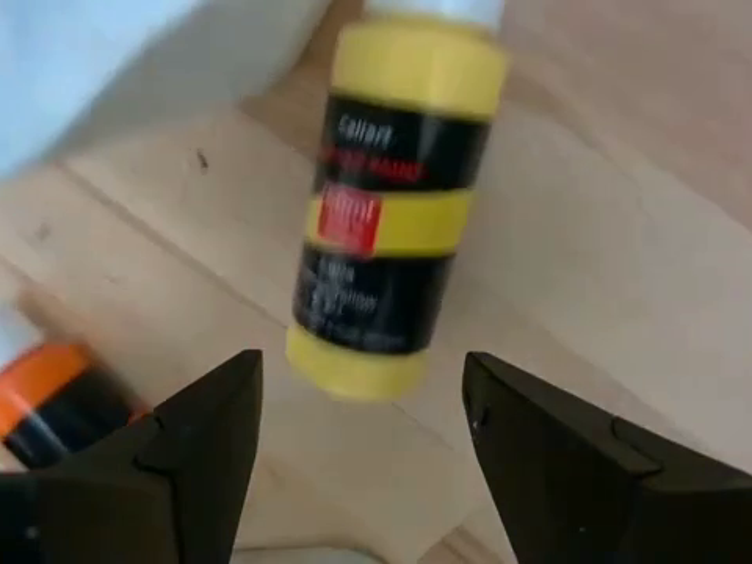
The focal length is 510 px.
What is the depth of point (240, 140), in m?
0.135
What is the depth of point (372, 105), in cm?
9.2
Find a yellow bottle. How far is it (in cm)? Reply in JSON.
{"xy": [419, 63], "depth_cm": 8.8}
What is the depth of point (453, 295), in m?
0.133
